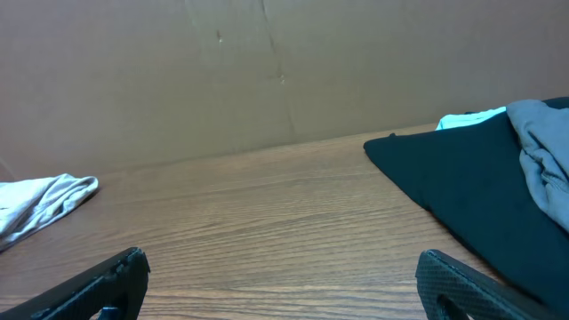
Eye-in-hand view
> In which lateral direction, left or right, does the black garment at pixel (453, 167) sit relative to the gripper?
Right
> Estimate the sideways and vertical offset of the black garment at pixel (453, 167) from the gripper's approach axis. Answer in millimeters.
Right: 241mm, down: 108mm
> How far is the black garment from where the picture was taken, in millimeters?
Around 405mm
